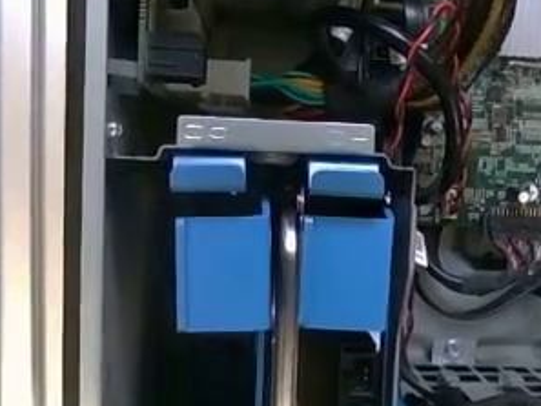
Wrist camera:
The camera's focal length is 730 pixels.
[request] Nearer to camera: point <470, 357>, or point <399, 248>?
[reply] point <399, 248>
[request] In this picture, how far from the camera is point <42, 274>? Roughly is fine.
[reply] 317 millimetres
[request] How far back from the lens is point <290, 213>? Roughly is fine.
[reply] 168 millimetres
